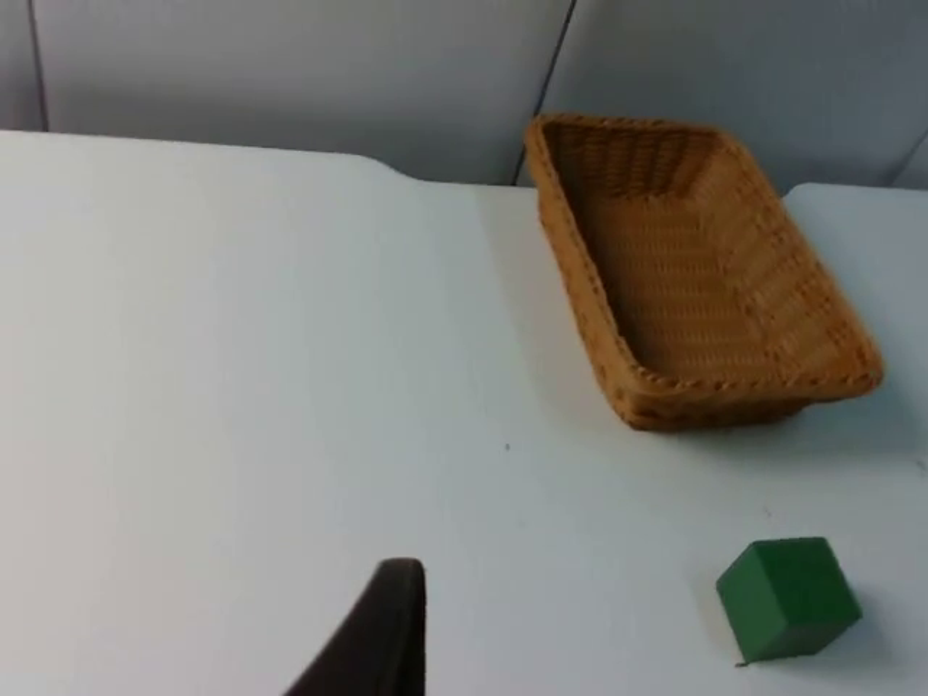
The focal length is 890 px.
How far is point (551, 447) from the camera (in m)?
0.582
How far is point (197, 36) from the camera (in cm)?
69.3
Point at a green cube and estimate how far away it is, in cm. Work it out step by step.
Location: (786, 596)
Edges: (727, 617), (844, 578)
Apparent span = √((844 - 727)² + (617 - 578)²) = 123 px
Physical span ≈ 6.8 cm
Depth = focal length · physical span / apparent span = 890 · 6.8 / 123 = 49.2 cm
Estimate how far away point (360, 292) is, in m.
0.639
